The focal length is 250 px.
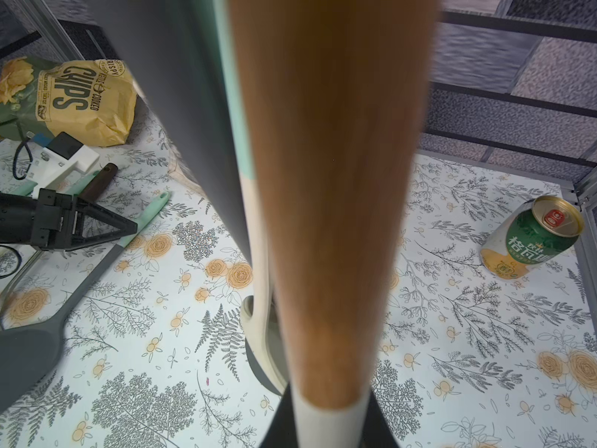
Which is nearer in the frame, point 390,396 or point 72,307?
point 390,396

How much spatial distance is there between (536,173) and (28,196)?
84.0 cm

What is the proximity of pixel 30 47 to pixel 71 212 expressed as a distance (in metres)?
0.55

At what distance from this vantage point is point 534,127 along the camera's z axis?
413 millimetres

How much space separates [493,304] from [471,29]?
0.39 metres

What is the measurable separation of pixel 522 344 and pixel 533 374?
0.03 meters

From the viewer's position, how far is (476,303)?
13.07 inches

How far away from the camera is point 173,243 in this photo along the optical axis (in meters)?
0.43

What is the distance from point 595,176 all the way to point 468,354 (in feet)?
1.40

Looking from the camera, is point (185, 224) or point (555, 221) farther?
point (185, 224)

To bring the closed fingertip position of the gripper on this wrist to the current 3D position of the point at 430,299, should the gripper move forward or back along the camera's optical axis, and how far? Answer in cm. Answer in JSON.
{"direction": "forward", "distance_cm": 24.8}

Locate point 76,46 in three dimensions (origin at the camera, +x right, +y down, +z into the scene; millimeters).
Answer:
(-546, -411, 687)

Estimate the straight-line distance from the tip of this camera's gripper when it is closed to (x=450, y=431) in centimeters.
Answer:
28.7

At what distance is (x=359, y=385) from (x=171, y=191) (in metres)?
0.51

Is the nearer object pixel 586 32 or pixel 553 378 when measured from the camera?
pixel 553 378

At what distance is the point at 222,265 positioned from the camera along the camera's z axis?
1.316ft

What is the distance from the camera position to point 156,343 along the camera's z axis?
0.35m

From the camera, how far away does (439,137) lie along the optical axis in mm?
497

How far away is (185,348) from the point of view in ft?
1.12

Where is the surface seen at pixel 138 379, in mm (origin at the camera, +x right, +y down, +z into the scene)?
(-195, 179, 331)

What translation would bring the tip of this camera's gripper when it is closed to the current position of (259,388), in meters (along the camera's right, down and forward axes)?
(-0.056, 0.134, 0.215)

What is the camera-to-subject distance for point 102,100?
54.8 cm

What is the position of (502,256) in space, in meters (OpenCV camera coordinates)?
(0.279, 0.041, 0.314)

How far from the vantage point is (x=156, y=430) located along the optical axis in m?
0.30

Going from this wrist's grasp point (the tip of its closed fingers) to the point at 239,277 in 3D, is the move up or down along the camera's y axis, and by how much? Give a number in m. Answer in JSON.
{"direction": "down", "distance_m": 0.024}
